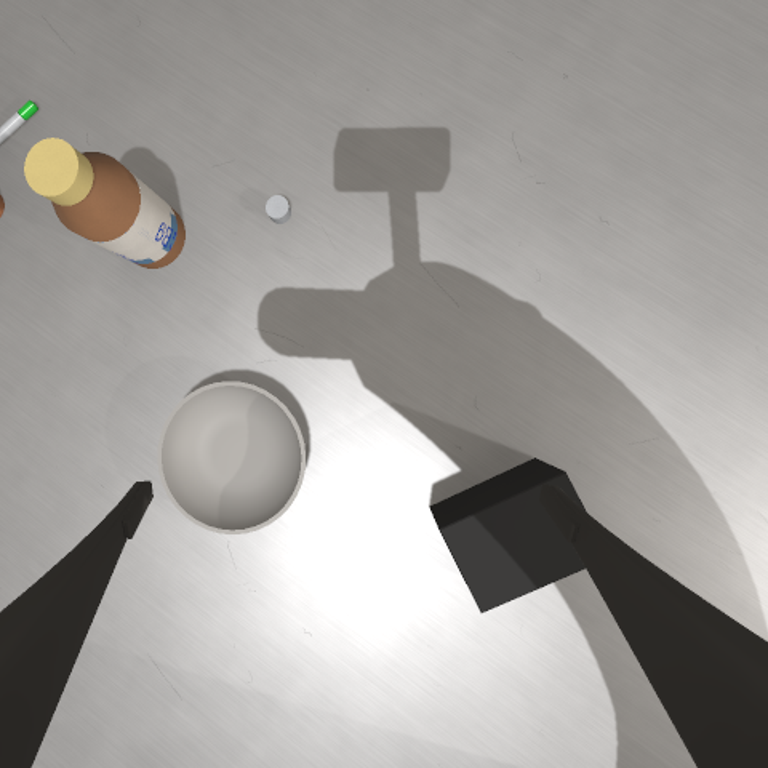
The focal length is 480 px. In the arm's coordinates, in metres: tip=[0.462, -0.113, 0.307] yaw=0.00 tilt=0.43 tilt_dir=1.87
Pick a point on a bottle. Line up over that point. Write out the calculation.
Bottle: pixel (106, 204)
Spot straight below the gripper: (366, 426)
Offset right in the image ≈ -0.143 m
Offset up in the image ≈ 0.129 m
Image right, in the arm's axes = (cos(yaw), sin(yaw)) = (cos(0.00), sin(0.00)) = (1.000, 0.000)
Image up, in the arm's axes = (-sin(yaw), cos(yaw)) = (0.000, 1.000)
Move = offset right × image right + offset up × image up = -0.143 × (1.000, 0.000) + 0.129 × (0.000, 1.000) = (-0.143, 0.129) m
Target = tip + move = (0.462, -0.113) + (-0.143, 0.129) = (0.319, 0.016) m
Length of the move = √((-0.143)² + 0.129²) = 0.193 m
Already lined up (within 0.02 m)? 0.193 ≥ 0.02, so no
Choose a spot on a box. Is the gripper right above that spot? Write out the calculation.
Box: pixel (508, 535)
Spot straight below the gripper: (366, 426)
Offset right in the image ≈ 0.082 m
Offset up in the image ≈ -0.056 m
Image right, in the arm's axes = (cos(yaw), sin(yaw)) = (cos(0.00), sin(0.00)) = (1.000, 0.000)
Image up, in the arm's axes = (-sin(yaw), cos(yaw)) = (0.000, 1.000)
Move = offset right × image right + offset up × image up = 0.082 × (1.000, 0.000) + (-0.056) × (0.000, 1.000) = (0.082, -0.056) m
Target = tip + move = (0.462, -0.113) + (0.082, -0.056) = (0.544, -0.169) m
Length of the move = √(0.082² + (-0.056)²) = 0.099 m
Lined up (within 0.02 m)? 0.099 ≥ 0.02, so no
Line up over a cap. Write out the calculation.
Cap: pixel (279, 208)
Spot straight below the gripper: (366, 426)
Offset right in the image ≈ -0.061 m
Offset up in the image ≈ 0.151 m
Image right, in the arm's axes = (cos(yaw), sin(yaw)) = (cos(0.00), sin(0.00)) = (1.000, 0.000)
Image up, in the arm's axes = (-sin(yaw), cos(yaw)) = (0.000, 1.000)
Move = offset right × image right + offset up × image up = -0.061 × (1.000, 0.000) + 0.151 × (0.000, 1.000) = (-0.061, 0.151) m
Target = tip + move = (0.462, -0.113) + (-0.061, 0.151) = (0.401, 0.038) m
Length of the move = √((-0.061)² + 0.151²) = 0.163 m
Already lined up (within 0.02 m)? 0.163 ≥ 0.02, so no
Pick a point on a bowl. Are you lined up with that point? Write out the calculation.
Bowl: pixel (231, 458)
Spot straight below the gripper: (366, 426)
Offset right in the image ≈ -0.097 m
Offset up in the image ≈ -0.025 m
Image right, in the arm's axes = (cos(yaw), sin(yaw)) = (cos(0.00), sin(0.00)) = (1.000, 0.000)
Image up, in the arm's axes = (-sin(yaw), cos(yaw)) = (0.000, 1.000)
Move = offset right × image right + offset up × image up = -0.097 × (1.000, 0.000) + (-0.025) × (0.000, 1.000) = (-0.097, -0.025) m
Target = tip + move = (0.462, -0.113) + (-0.097, -0.025) = (0.365, -0.138) m
Length of the move = √((-0.097)² + (-0.025)²) = 0.100 m
Lined up (within 0.02 m)? 0.100 ≥ 0.02, so no
